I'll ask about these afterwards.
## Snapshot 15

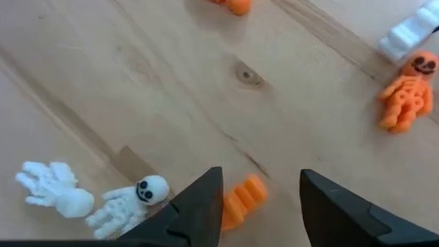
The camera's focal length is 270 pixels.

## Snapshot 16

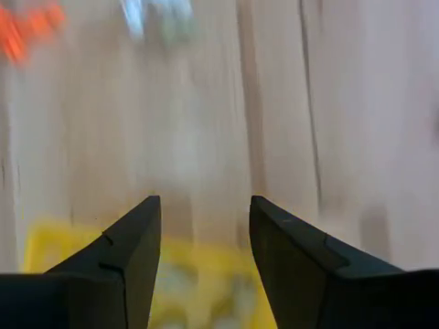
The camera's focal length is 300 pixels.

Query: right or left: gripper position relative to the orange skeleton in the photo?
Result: right
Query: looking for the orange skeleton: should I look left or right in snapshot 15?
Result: right
